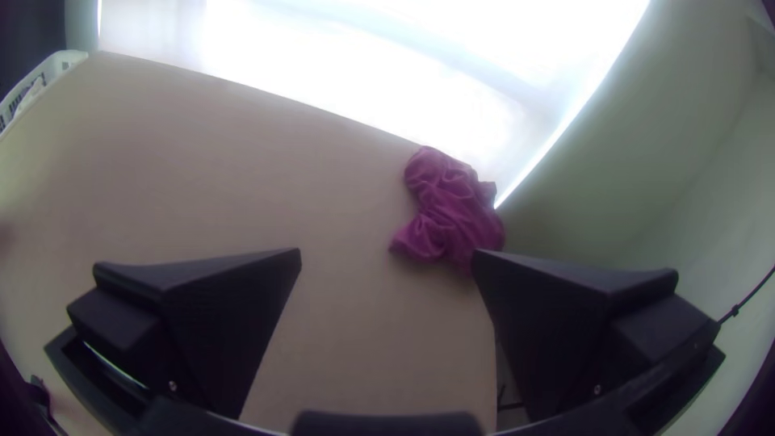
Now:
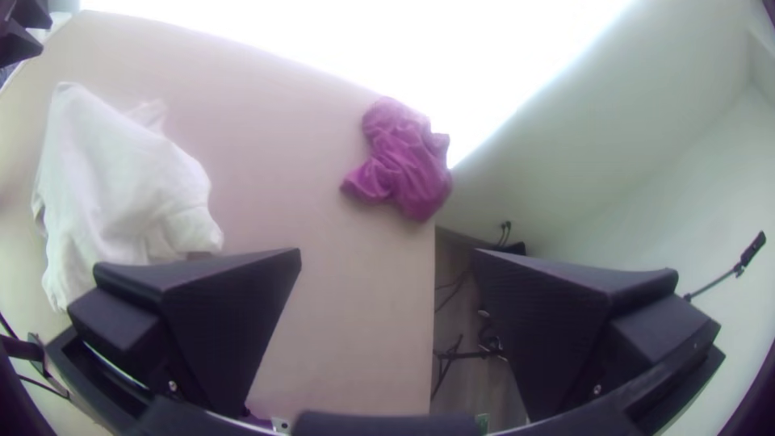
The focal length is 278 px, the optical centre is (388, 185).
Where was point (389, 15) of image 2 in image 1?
[418, 62]
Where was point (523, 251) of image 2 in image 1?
hidden
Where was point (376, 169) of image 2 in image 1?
[427, 227]
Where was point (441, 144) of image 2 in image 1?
[489, 193]
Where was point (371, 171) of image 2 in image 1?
[422, 229]
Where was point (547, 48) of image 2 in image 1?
[576, 81]
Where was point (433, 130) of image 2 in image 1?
[480, 179]
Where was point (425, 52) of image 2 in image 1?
[457, 99]
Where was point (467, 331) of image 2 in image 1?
[509, 383]
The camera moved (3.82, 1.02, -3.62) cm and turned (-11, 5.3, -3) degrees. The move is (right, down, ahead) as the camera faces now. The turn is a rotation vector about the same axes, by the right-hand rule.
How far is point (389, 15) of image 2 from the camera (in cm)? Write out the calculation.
In image 1: (418, 62)
Lens distortion: too large to triangulate
Depth ≈ 66.3 cm
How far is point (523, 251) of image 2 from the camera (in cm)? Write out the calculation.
In image 1: hidden, so can't triangulate
Depth ≈ 160.6 cm
